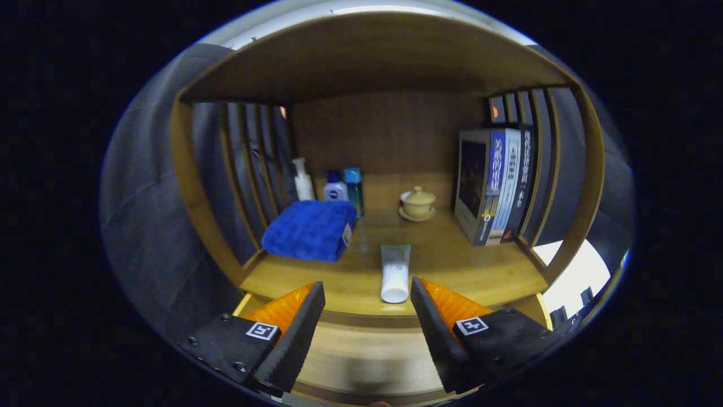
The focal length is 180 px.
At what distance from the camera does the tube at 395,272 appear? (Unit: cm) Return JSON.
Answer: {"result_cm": 24.5}
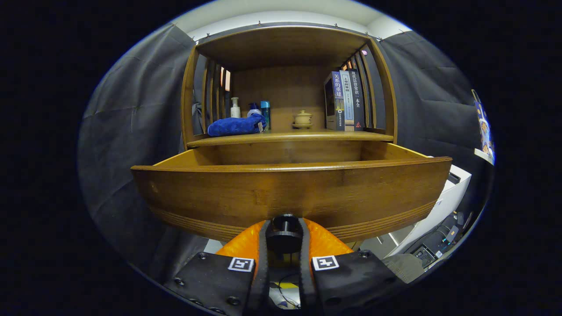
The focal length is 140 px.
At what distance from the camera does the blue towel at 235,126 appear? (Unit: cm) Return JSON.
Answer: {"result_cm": 42.3}
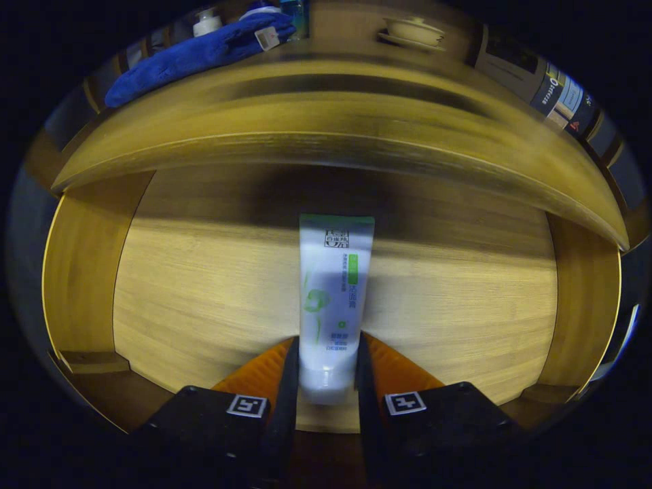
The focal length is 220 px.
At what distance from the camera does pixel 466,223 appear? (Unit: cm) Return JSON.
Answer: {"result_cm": 16.4}
